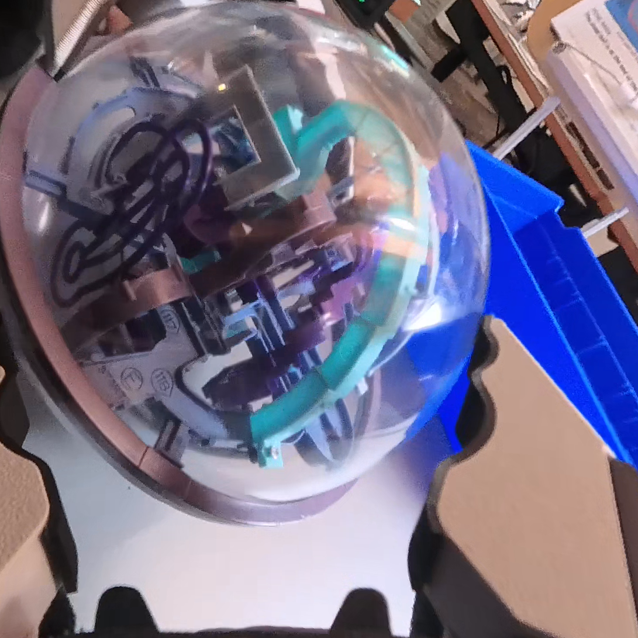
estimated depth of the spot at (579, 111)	53 cm
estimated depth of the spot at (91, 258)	11 cm
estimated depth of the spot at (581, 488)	8 cm
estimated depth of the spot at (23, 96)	11 cm
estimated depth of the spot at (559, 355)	31 cm
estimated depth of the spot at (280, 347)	11 cm
